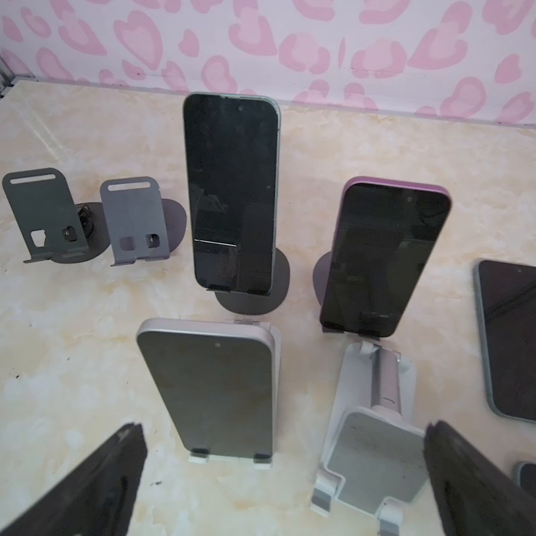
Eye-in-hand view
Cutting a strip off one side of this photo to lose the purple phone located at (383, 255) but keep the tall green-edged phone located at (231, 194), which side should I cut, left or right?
right

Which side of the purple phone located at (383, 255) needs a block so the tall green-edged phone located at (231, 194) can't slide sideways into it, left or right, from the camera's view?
left

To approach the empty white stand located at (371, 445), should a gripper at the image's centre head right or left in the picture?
right

